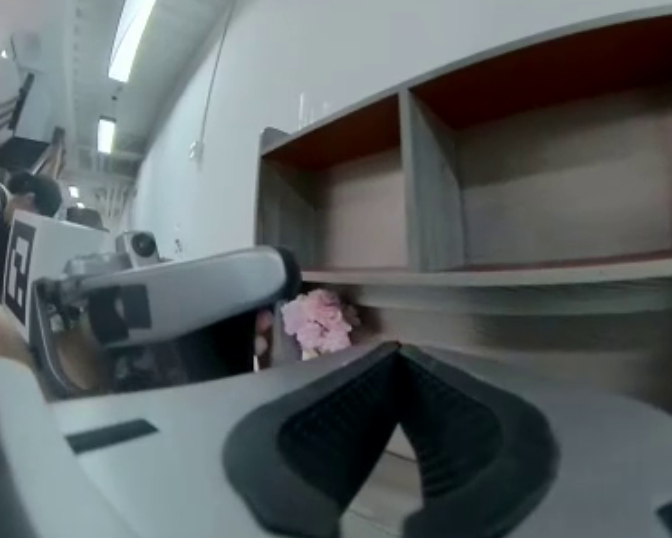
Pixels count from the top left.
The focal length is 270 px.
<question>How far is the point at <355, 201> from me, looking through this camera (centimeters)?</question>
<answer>About 48.3 cm.</answer>
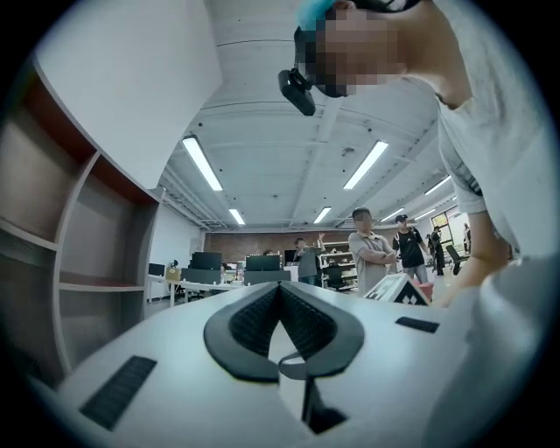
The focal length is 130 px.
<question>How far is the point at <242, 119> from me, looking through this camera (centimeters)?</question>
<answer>About 151.4 cm.</answer>
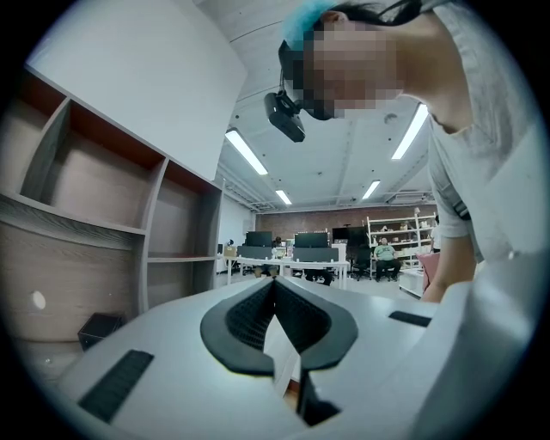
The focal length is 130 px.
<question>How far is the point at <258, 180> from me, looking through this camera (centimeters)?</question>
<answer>About 369.9 cm.</answer>
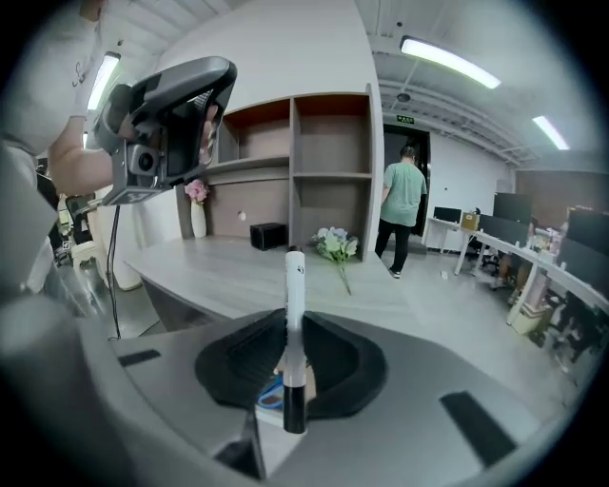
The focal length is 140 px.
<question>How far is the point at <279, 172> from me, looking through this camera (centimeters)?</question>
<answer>About 55.3 cm.</answer>
